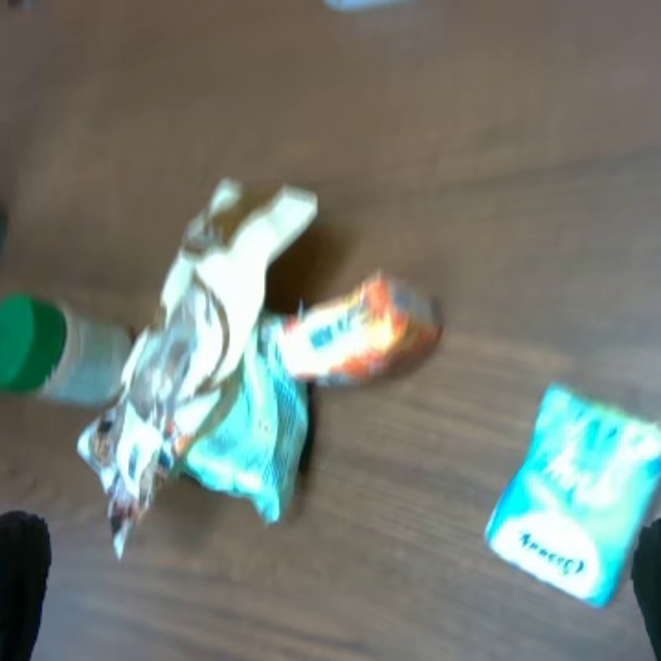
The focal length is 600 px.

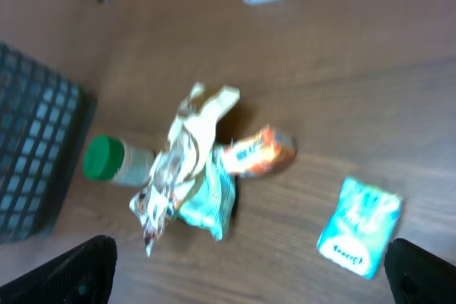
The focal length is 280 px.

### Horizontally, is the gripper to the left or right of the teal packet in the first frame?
Left.

